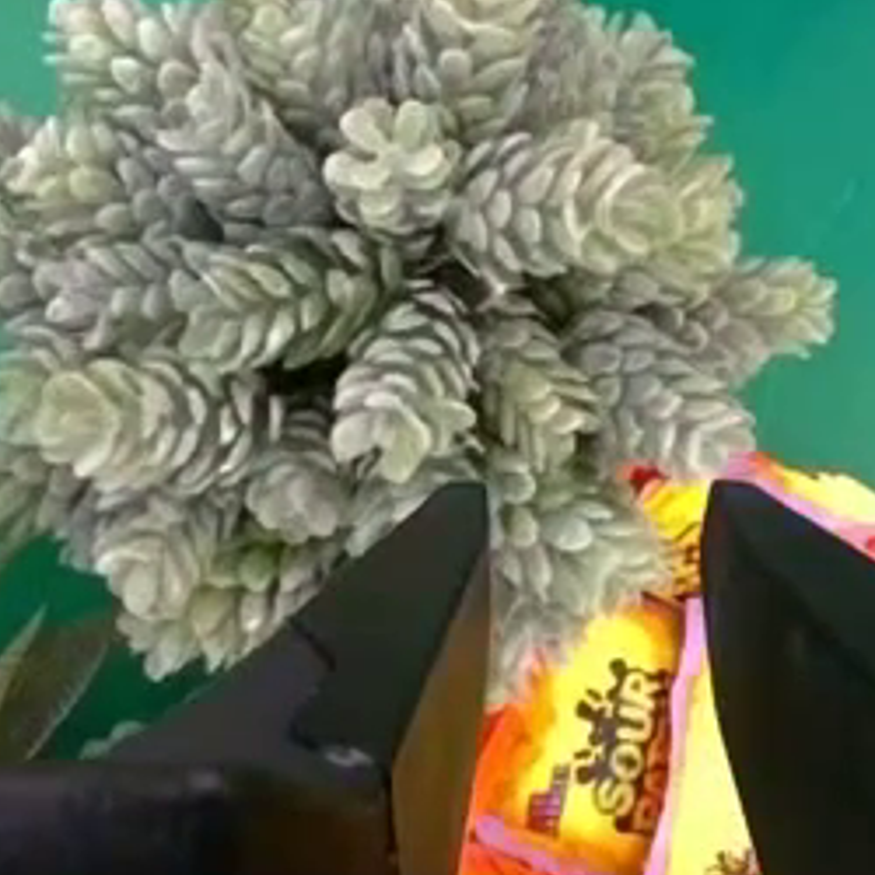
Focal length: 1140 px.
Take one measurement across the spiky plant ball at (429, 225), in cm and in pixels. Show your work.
Physical size ≈ 12.6 cm
Edges: (63, 538), (660, 30)
Apparent size = sqrt((660 - 63)^2 + (538 - 30)^2) = 784 px
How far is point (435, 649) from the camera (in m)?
0.07
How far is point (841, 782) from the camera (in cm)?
7.0
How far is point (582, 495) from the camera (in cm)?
18.1
